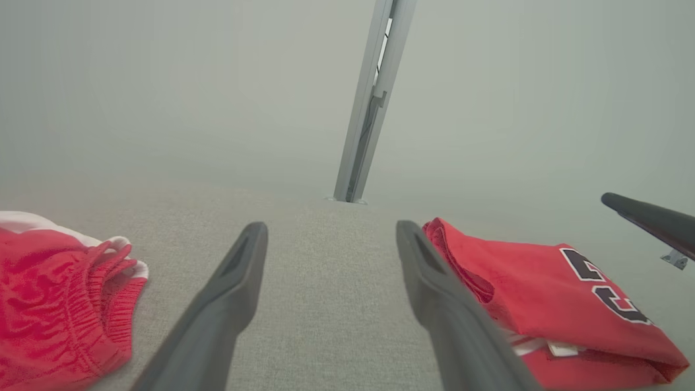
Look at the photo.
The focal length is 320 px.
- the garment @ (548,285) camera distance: 281 mm.
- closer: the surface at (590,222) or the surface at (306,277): The surface at (306,277).
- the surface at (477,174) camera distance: 790 mm.
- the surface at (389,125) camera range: 726 mm.
